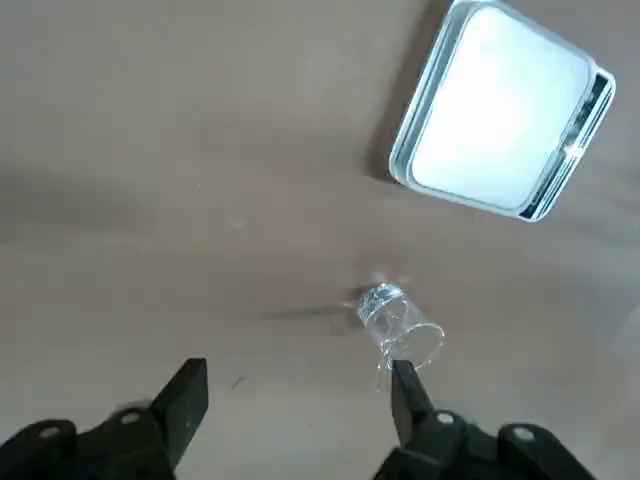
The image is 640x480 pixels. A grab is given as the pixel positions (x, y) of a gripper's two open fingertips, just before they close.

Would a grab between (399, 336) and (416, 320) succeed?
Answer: No

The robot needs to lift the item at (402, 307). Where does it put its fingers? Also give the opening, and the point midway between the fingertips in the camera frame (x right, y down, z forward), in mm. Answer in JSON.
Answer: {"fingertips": [[375, 352], [432, 300]], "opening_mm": 84, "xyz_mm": [89, 88, 421]}

